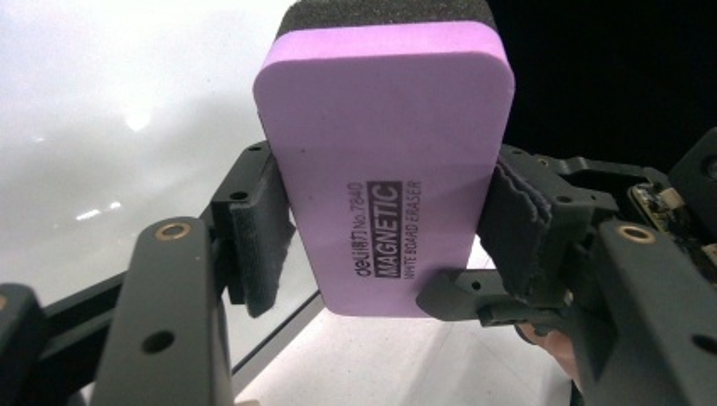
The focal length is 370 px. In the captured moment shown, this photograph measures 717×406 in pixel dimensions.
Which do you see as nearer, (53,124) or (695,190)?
(695,190)

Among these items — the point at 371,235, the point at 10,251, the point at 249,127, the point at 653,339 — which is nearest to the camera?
the point at 653,339

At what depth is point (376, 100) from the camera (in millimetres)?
80

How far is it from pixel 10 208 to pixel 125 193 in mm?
56

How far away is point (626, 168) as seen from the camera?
170mm

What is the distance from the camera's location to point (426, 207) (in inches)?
3.94

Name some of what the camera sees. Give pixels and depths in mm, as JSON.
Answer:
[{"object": "eraser", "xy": [384, 161], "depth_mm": 91}]

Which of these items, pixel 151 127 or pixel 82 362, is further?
pixel 151 127

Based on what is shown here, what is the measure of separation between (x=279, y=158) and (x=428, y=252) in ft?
0.170

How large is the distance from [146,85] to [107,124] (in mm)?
56

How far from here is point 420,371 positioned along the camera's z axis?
0.248m

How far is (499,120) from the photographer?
83 millimetres

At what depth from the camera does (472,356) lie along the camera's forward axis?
0.905 ft

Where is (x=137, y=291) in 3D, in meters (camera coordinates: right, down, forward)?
(-0.036, 0.015, 0.060)

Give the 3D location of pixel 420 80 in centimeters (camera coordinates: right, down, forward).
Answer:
(1.3, -2.5, 7.5)

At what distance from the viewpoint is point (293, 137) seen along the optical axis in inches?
3.53

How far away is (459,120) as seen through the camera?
82 millimetres

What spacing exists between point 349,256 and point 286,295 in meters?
0.093
